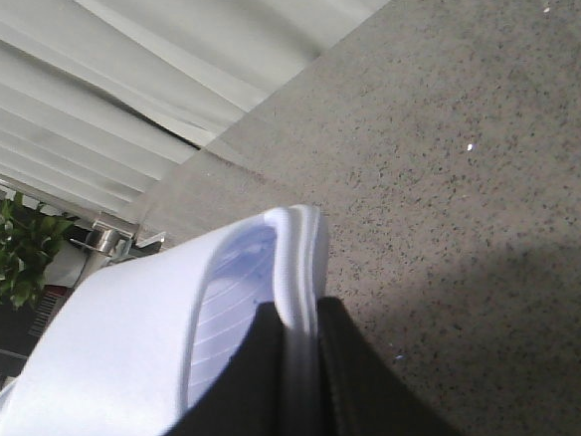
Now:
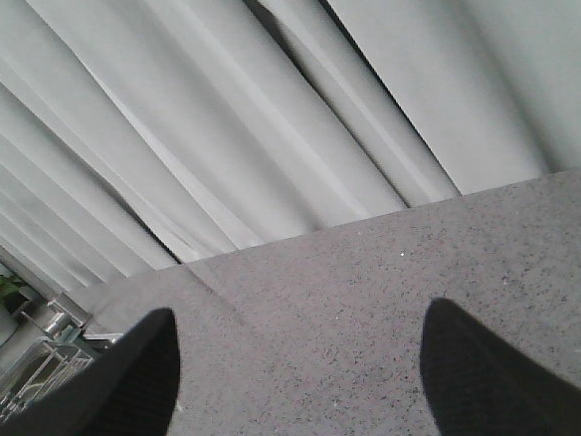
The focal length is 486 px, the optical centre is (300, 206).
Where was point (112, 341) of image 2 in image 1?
[162, 241]
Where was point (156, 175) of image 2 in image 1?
[130, 55]
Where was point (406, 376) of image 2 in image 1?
[440, 167]
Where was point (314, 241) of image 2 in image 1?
[317, 69]
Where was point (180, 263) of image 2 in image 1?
[199, 148]
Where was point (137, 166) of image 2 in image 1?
[106, 51]
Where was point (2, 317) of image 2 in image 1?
[68, 252]
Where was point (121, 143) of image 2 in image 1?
[77, 29]
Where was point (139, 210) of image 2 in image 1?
[136, 104]
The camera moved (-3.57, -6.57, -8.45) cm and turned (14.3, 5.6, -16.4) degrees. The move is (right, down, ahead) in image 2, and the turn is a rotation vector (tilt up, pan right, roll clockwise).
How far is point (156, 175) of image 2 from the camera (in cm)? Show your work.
In image 1: (130, 55)
Lens distortion: small
With the camera's turn undone = (130, 55) rotated by (-14.3, -5.6, 16.4) degrees = (119, 130)
Parallax in y = 130 − 175 = -45 px
Pixels from centre = 130 − 206 = -76 px
Depth = (focal length × move down − pixels from centre × move ahead) ÷ parallax = (486 × (-6.57) − (-76) × (-8.45)) ÷ (-45) = (-3193.02 − 642.2) ÷ (-45) = -3835.22 ÷ (-45) = 85.2 cm
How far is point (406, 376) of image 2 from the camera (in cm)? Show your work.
In image 1: (440, 167)
Lens distortion: small
With the camera's turn undone = (440, 167) rotated by (-14.3, -5.6, 16.4) degrees = (380, 322)
Parallax in y = 322 − 376 = -54 px
Pixels from centre = 322 − 206 = 116 px
Depth = (focal length × move down − pixels from centre × move ahead) ÷ parallax = (486 × (-6.57) − 116 × (-8.45)) ÷ (-54) = (-3193.02 − (-980.2)) ÷ (-54) = -2212.82 ÷ (-54) = 41.0 cm
